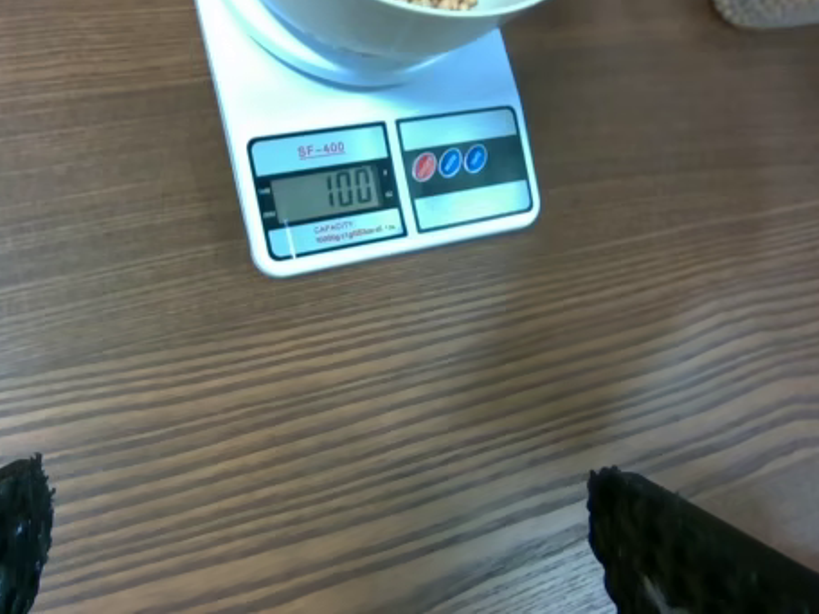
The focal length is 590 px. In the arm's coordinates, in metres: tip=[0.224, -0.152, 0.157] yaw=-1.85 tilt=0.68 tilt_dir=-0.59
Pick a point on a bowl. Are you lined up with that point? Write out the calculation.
Bowl: pixel (371, 26)
Where the gripper would land if it went straight down: (238, 437)
Error right in the picture ≈ 0.033 m
Error up in the picture ≈ 0.149 m
Picture right, in the arm's axes = (cos(yaw), sin(yaw)) = (cos(-1.85), sin(-1.85)) = (-0.276, -0.961)
Picture up, in the arm's axes = (-sin(yaw), cos(yaw)) = (0.961, -0.276)
Move = error right * picture right + error up * picture up = 0.033 * (-0.276, -0.961) + 0.149 * (0.961, -0.276) = (0.134, -0.073) m
New position = tip + move = (0.224, -0.152) + (0.134, -0.073) = (0.358, -0.225) m
Distance to move = sqrt(0.134^2 + (-0.073)^2) = 0.153 m
Lined up (within 0.02 m)? 0.153 >= 0.02, so no
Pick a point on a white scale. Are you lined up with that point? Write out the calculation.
White scale: pixel (382, 157)
Where the gripper would land if it went straight down: (238, 437)
Error right in the picture ≈ 0.060 m
Error up in the picture ≈ 0.129 m
Picture right, in the arm's axes = (cos(yaw), sin(yaw)) = (cos(-1.85), sin(-1.85)) = (-0.276, -0.961)
Picture up, in the arm's axes = (-sin(yaw), cos(yaw)) = (0.961, -0.276)
Move = error right * picture right + error up * picture up = 0.060 * (-0.276, -0.961) + 0.129 * (0.961, -0.276) = (0.107, -0.093) m
New position = tip + move = (0.224, -0.152) + (0.107, -0.093) = (0.331, -0.245) m
Distance to move = sqrt(0.107^2 + (-0.093)^2) = 0.142 m
Lined up (within 0.02 m)? 0.142 >= 0.02, so no
